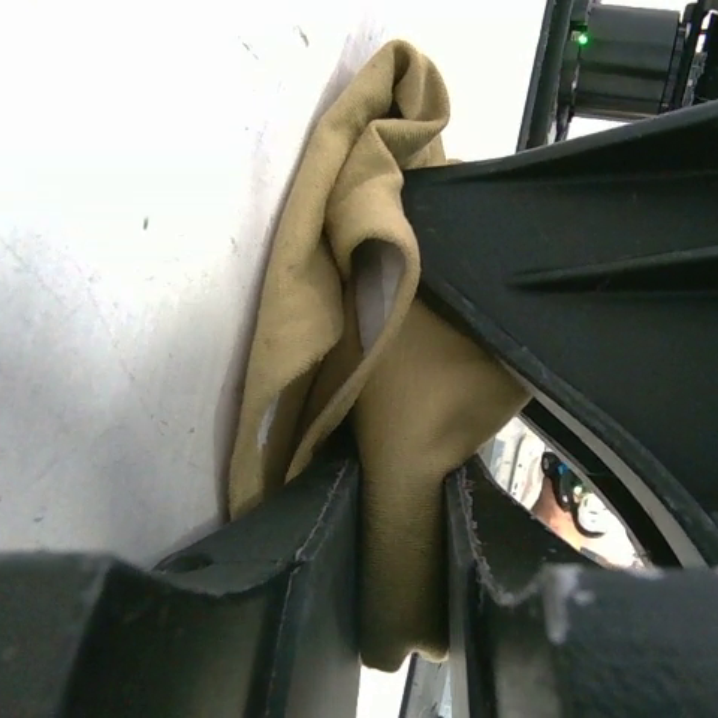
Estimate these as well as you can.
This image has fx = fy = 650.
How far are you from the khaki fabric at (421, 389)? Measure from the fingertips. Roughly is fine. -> Something like 4 cm.
